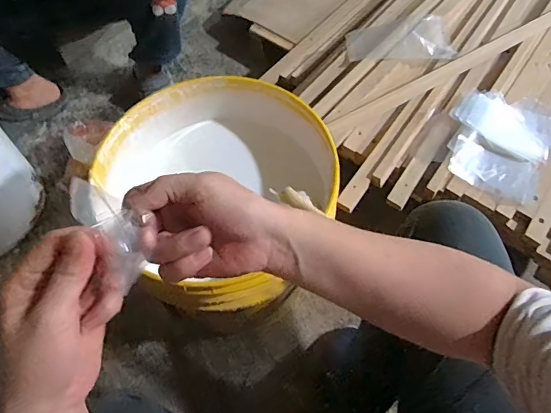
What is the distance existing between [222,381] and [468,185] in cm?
54.8

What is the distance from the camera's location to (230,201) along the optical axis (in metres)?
0.30

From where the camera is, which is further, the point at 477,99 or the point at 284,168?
the point at 477,99

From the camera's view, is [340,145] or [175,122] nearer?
[175,122]

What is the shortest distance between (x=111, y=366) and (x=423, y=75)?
788mm

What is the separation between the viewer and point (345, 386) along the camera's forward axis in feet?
2.62

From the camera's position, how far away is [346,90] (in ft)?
2.60

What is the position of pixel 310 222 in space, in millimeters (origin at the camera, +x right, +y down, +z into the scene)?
(27, 11, 330)

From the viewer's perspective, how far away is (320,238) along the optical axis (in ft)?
1.08

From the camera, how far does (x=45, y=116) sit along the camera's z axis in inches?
42.13

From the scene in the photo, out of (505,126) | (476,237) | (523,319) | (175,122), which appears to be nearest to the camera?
(523,319)

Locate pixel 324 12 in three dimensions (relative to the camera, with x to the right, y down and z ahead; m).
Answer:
(0.135, -0.533, 1.129)

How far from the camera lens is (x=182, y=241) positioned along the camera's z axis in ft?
0.97

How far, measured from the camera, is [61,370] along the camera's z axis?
279mm

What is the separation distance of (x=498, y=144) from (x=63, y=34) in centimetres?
109.1

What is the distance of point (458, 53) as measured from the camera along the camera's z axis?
840 millimetres

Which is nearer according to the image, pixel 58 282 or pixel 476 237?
pixel 58 282

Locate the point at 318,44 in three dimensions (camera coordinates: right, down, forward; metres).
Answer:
(0.105, -0.394, 1.005)

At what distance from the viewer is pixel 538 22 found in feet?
2.89

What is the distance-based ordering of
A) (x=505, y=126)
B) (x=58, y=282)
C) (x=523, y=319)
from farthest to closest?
(x=505, y=126) → (x=523, y=319) → (x=58, y=282)

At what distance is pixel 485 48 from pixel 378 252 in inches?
27.87

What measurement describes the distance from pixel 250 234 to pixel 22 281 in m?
0.14

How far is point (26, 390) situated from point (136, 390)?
56.3 centimetres
